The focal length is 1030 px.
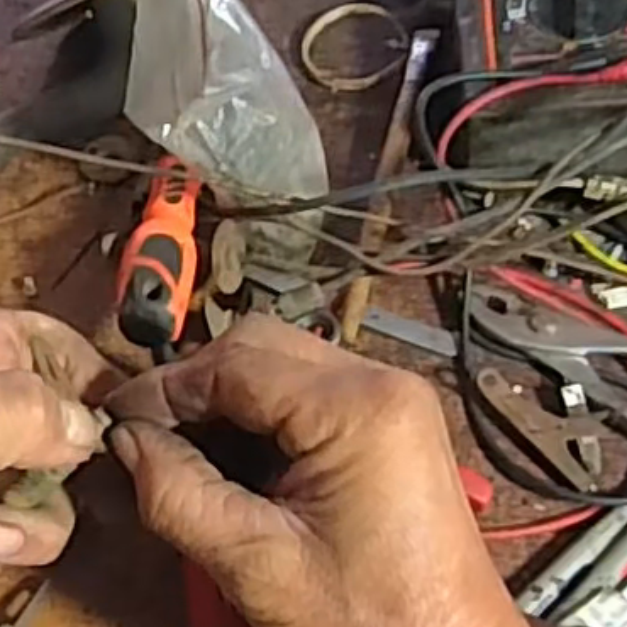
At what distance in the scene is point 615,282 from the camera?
446 millimetres

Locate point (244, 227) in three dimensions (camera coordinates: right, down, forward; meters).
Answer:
(-0.029, -0.035, 0.427)

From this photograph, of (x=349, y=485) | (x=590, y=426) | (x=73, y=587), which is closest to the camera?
(x=349, y=485)

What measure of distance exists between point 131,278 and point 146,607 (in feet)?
0.388

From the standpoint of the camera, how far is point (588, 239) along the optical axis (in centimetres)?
45.7

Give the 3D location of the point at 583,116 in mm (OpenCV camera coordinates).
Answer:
(107, -78, 429)

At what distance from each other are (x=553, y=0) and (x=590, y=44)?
3.4 centimetres

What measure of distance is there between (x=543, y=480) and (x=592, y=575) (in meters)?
0.041

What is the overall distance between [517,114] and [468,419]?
12.6cm

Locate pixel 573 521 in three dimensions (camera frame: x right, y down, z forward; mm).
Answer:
(95, 76, 385)

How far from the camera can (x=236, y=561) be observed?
0.880 feet

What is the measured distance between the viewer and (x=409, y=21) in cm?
51.9

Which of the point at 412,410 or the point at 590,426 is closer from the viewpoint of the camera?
the point at 412,410

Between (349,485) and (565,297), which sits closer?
(349,485)

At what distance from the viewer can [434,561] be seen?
26.7cm

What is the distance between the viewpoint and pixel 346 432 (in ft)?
0.855

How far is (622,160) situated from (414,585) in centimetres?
25.6

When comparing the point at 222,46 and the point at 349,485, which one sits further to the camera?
the point at 222,46

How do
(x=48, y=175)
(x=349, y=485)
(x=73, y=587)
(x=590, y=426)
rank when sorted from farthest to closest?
1. (x=48, y=175)
2. (x=590, y=426)
3. (x=73, y=587)
4. (x=349, y=485)

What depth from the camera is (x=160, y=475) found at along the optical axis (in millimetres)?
279

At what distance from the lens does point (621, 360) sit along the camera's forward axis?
42.9 centimetres

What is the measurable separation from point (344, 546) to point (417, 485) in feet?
0.079

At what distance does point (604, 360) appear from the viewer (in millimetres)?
431
